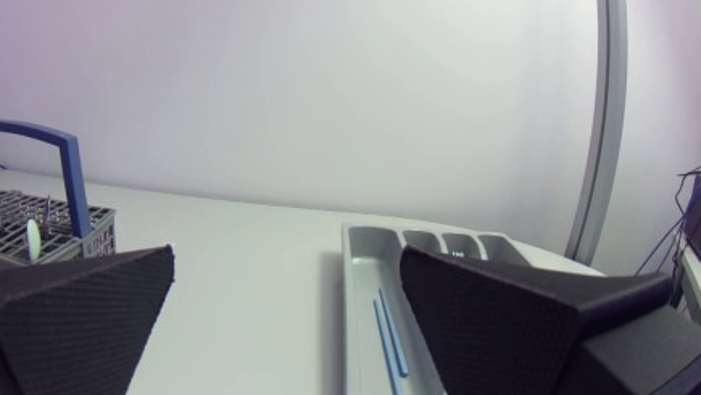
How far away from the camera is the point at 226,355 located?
324mm

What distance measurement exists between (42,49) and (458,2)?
41.02 inches

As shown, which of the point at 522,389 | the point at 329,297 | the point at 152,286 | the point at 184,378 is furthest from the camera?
the point at 329,297

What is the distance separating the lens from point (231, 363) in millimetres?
315

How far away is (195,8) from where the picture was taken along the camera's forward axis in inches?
26.23

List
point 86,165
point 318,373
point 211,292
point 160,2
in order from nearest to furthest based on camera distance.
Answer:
1. point 318,373
2. point 211,292
3. point 160,2
4. point 86,165

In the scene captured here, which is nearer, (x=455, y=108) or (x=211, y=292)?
(x=211, y=292)

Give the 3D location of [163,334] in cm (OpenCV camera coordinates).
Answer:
(-18.9, 15.0, 33.0)

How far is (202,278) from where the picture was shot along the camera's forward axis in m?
0.46

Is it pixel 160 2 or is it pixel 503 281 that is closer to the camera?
pixel 503 281

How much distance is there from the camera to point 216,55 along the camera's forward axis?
2.310 ft

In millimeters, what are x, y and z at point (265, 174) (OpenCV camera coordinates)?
(-188, -49, 793)

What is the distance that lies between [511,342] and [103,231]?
0.36m

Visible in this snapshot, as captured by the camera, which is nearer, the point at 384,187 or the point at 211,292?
the point at 211,292

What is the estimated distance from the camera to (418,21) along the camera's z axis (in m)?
0.73

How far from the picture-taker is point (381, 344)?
38.1 centimetres

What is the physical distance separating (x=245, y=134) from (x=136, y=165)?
0.932 ft

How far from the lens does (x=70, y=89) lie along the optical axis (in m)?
0.68

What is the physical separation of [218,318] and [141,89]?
0.60 meters

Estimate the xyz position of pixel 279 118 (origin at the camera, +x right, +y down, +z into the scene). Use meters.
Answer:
(-0.150, -0.169, 0.760)

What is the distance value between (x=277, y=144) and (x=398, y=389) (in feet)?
1.94

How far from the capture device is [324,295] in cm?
46.7

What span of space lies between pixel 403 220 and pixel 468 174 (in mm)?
191
